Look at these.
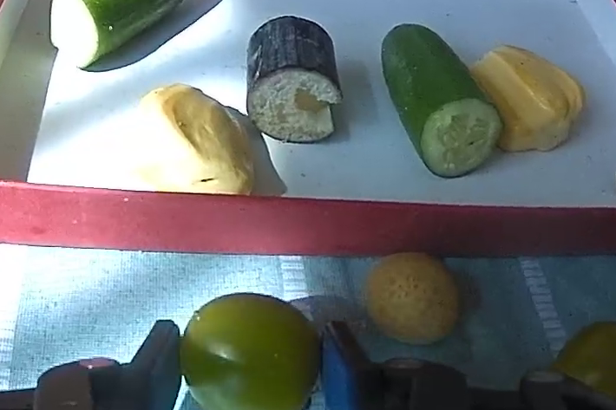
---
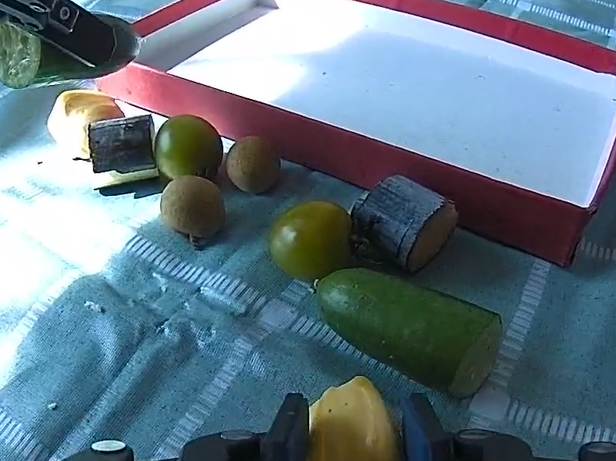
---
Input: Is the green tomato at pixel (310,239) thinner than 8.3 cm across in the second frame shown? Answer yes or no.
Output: yes
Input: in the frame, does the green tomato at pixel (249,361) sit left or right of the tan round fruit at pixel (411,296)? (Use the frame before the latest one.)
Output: left
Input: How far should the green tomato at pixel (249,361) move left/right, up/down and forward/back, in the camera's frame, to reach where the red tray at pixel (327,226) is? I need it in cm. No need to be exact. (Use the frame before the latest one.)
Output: right: 2 cm, up: 2 cm and forward: 6 cm
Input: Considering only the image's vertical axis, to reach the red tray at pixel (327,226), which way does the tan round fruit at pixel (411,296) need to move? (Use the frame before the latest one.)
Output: up
